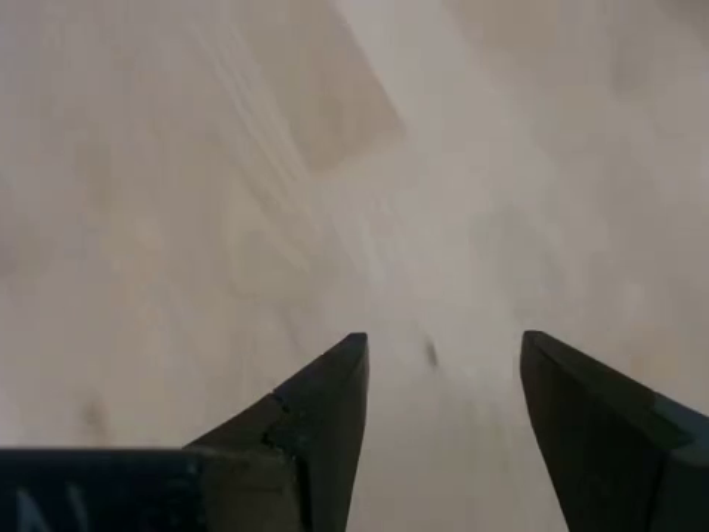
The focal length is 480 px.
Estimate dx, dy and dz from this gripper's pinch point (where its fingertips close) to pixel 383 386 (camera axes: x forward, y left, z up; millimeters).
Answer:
(64, 10, -24)

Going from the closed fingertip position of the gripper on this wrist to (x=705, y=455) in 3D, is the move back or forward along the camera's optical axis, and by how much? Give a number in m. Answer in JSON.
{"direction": "back", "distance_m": 0.056}

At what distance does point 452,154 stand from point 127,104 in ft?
0.491

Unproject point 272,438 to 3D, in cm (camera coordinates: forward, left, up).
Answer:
(6.2, 1.0, -2.2)

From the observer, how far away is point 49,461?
0.126 feet

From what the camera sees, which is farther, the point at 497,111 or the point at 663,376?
the point at 497,111

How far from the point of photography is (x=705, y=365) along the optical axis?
0.157 metres

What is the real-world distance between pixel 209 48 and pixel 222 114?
1.54 inches

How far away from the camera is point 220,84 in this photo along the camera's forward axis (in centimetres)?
22.5

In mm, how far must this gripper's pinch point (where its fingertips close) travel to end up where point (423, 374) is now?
67

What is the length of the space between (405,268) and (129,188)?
0.124 meters

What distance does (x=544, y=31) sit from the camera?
209mm

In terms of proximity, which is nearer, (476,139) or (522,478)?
(522,478)

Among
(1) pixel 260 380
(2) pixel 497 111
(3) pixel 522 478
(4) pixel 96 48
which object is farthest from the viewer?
(4) pixel 96 48

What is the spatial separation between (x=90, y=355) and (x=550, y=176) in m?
0.192

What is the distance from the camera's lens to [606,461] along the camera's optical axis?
6.8 cm

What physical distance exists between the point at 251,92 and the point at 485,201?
0.116 meters

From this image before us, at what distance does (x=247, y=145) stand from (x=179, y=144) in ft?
0.101

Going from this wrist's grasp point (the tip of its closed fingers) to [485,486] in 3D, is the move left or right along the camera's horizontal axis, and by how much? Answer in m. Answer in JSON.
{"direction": "right", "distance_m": 0.023}

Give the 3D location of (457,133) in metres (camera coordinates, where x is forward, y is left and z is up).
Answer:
(0.200, -0.043, 0.055)

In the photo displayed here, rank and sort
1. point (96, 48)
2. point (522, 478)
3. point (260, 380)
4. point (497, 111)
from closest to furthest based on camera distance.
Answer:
point (522, 478)
point (260, 380)
point (497, 111)
point (96, 48)

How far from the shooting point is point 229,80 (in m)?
0.225

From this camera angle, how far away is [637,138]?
0.187 m

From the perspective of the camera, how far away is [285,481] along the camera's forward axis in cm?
5.4

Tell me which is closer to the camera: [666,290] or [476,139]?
[666,290]

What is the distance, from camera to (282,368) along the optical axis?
0.589 feet

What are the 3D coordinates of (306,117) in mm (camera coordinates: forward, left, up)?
(213, 20, 65)
